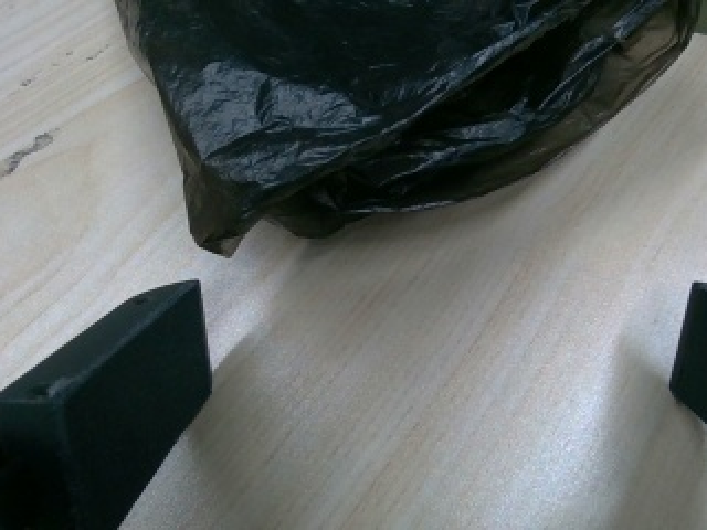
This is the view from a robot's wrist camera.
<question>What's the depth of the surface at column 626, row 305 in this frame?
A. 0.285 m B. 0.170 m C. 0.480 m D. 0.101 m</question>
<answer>D</answer>
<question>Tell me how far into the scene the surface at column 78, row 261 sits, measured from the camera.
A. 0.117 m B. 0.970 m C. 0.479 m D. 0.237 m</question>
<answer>A</answer>
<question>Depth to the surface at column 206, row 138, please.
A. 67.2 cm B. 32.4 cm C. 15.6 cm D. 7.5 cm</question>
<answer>D</answer>
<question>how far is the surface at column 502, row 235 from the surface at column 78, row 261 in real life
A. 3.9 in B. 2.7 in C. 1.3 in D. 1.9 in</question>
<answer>A</answer>
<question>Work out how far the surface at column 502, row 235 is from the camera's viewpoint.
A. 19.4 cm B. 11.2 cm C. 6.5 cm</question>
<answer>B</answer>
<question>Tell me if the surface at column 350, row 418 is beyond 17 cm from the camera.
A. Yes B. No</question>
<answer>B</answer>
